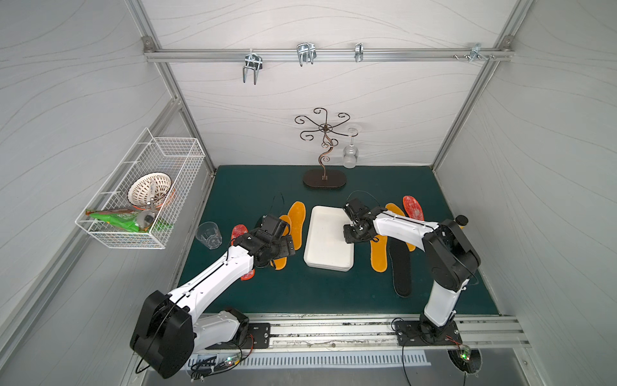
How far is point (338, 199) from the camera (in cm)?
112.3
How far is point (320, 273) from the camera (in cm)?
89.9
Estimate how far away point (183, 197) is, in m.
0.697
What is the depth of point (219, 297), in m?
0.502
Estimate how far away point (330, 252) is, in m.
0.950
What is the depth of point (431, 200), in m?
1.109
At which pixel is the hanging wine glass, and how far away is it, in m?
(351, 152), 0.990 m
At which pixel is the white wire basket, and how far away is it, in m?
(141, 203), 0.656 m
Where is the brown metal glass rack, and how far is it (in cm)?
(313, 179), 118.3 cm
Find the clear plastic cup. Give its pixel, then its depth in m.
(201, 230), 0.945 m
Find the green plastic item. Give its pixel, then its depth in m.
(124, 219), 0.566 m
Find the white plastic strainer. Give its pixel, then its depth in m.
(138, 194), 0.666 m
